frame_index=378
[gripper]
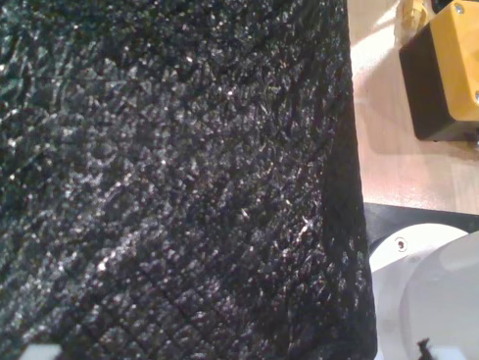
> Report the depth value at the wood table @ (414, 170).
Somewhere near 14.9 inches.
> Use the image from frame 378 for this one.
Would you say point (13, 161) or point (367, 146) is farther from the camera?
Point (367, 146), it's more distant.
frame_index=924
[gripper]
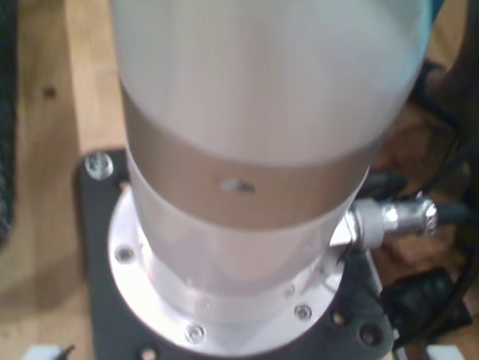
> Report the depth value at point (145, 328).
About 11.3 inches.
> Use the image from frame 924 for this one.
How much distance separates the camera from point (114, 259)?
About 11.7 inches.
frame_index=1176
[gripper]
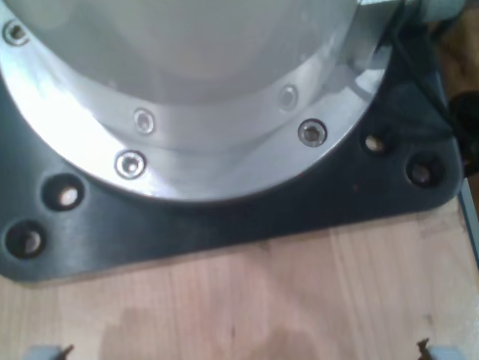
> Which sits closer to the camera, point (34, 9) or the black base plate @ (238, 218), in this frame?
It looks like point (34, 9) is nearer.
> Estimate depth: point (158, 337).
That's 7.0 inches.
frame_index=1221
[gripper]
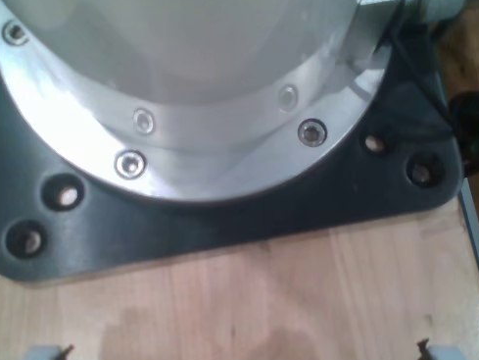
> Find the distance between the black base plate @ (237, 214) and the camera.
Estimated at 7.1 inches.
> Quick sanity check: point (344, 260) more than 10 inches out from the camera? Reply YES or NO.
NO
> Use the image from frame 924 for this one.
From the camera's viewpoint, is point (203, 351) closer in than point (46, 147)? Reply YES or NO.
YES
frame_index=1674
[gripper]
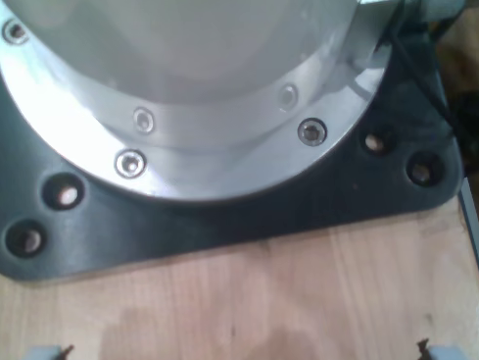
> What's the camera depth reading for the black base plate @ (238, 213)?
7.1 inches.
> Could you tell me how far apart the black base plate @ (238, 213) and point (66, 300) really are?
I get 2.3 inches.
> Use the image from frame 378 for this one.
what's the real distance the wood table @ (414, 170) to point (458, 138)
1.5 inches or so.
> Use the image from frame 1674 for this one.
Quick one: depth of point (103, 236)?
It's 7.1 inches away.
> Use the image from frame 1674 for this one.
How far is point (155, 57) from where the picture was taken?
The depth is 4.8 inches.
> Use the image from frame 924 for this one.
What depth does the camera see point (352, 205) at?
11.5 inches.
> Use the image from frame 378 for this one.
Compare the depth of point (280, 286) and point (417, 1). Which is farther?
Point (417, 1) lies farther out.
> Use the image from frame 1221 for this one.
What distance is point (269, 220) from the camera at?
It's about 7.1 inches away.
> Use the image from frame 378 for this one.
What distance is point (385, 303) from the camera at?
About 12.7 inches.
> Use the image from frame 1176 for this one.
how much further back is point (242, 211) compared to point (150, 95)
It's 1.6 inches farther away.
